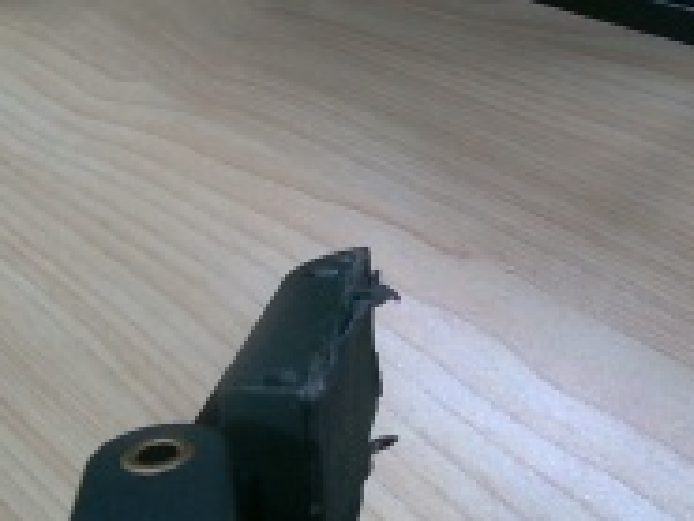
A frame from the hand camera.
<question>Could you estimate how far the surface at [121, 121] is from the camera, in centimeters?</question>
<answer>29.7 cm</answer>
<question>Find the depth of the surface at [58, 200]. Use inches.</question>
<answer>11.2 in</answer>
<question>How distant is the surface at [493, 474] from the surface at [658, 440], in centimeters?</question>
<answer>3.7 cm</answer>
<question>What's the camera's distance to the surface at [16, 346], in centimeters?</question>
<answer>25.2 cm</answer>
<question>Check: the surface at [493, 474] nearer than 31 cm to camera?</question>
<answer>yes</answer>
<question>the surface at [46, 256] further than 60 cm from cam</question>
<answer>no</answer>
